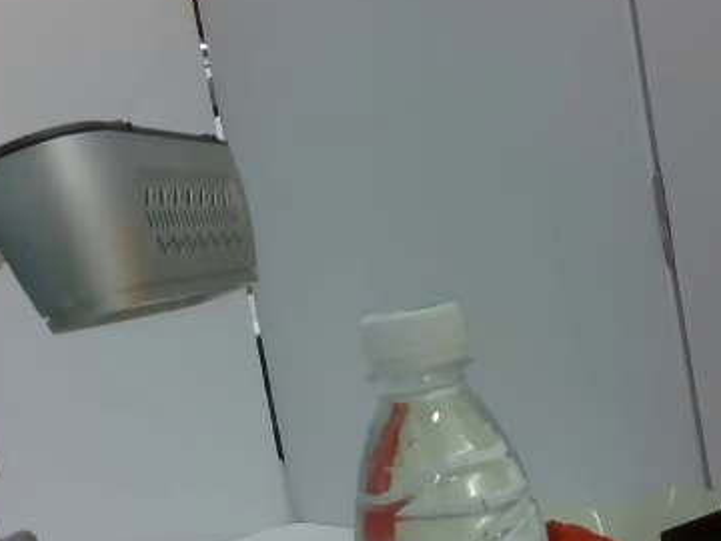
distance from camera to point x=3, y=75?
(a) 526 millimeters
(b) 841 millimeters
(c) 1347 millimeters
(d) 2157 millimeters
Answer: b
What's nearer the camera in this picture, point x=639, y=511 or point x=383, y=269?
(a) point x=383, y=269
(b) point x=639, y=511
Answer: b
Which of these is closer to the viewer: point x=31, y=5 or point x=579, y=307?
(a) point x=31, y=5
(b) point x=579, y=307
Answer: b
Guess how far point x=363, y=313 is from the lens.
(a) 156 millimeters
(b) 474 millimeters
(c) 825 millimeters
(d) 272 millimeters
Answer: c
